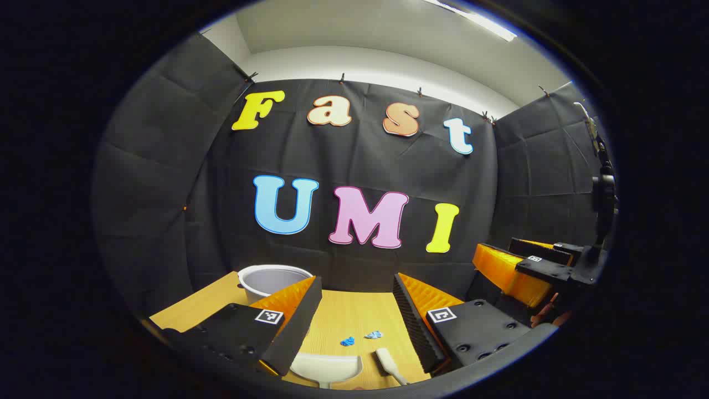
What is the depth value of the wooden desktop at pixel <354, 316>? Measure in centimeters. Close to 50.7 centimeters.
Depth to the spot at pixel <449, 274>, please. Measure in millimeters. It's roughly 713 millimeters from the lens.
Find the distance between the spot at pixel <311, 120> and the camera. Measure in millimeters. About 644 millimeters from the camera.
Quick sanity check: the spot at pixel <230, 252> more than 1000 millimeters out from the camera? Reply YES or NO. NO.
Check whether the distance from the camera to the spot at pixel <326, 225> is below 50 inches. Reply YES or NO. YES.
